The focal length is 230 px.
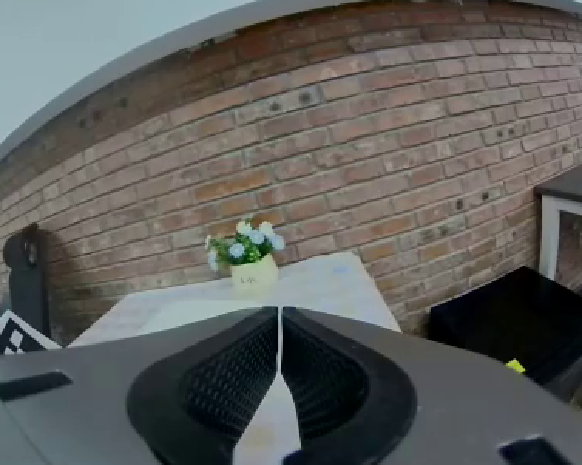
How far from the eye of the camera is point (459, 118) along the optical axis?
55.9 centimetres

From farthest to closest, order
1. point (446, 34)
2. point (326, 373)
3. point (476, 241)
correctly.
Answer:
point (476, 241)
point (446, 34)
point (326, 373)

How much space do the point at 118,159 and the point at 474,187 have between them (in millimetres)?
1125

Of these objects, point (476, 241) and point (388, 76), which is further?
point (476, 241)

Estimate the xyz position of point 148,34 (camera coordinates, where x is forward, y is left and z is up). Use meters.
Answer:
(0.381, 0.342, 0.456)

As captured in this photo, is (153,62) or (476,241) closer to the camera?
(153,62)

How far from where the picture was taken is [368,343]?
81mm

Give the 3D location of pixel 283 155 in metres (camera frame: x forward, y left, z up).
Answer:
(0.603, 0.021, 0.206)

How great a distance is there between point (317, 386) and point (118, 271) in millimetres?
890

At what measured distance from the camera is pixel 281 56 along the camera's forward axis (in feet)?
1.707

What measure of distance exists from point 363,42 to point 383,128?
25.5 centimetres

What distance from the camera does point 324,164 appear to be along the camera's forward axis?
609 millimetres

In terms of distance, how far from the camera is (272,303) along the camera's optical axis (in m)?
0.536

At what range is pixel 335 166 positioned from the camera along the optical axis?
60.9 centimetres

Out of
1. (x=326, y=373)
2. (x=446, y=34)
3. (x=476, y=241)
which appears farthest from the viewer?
(x=476, y=241)

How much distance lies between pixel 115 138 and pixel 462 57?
1120mm

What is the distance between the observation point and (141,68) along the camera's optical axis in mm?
523

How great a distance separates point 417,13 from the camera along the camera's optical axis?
1.522 feet

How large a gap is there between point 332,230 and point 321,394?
59.2cm

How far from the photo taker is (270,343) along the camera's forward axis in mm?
107

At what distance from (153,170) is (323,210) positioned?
515 millimetres

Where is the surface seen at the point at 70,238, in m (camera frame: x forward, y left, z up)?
(0.696, 0.832, -0.055)
